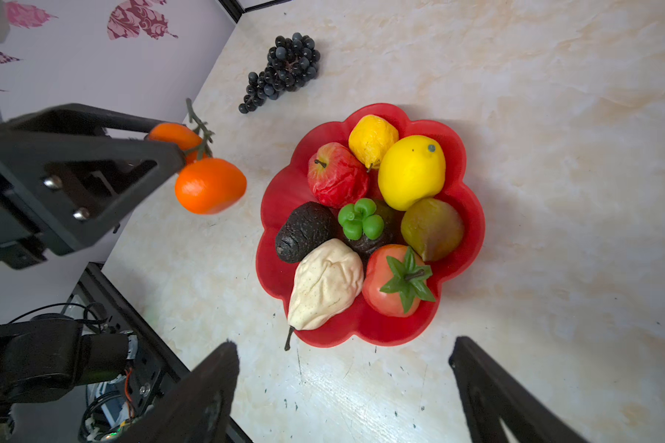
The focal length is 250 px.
Hey, quick one: is the red petalled fruit bowl at (385, 331) or the apple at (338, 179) closer to the gripper's fingertips?
Answer:
The red petalled fruit bowl
In this photo, which way must the avocado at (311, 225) travel vertically to reach the red petalled fruit bowl at (385, 331): up or down?
Answer:
Down
Would the avocado need to be moved right to sit directly in line with the unmoving gripper? Yes or no?
Answer:
Yes
